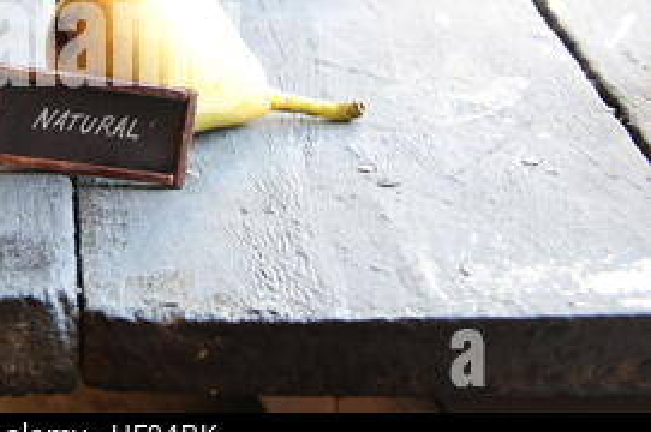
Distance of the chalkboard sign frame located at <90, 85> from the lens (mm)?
619 mm

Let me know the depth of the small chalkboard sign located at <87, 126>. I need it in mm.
626 mm

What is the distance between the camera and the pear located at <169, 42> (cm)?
64.4 cm

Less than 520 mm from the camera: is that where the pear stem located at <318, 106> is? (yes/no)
no

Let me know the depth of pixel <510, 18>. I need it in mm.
729 mm

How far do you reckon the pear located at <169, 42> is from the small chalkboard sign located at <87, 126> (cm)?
4.3 cm

